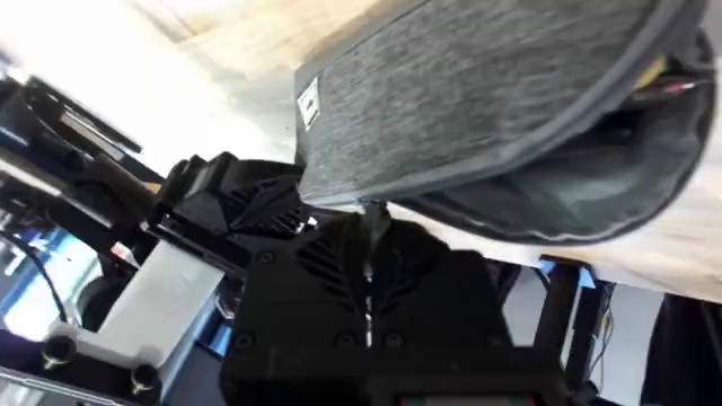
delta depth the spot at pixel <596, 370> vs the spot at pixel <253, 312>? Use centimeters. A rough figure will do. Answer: 123 cm
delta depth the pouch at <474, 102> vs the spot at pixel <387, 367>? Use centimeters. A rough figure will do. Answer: 5 cm
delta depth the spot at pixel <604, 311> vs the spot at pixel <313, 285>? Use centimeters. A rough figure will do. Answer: 122 cm
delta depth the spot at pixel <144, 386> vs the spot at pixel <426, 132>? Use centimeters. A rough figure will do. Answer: 15 cm
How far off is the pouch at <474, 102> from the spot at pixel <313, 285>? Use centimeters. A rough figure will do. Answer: 8 cm
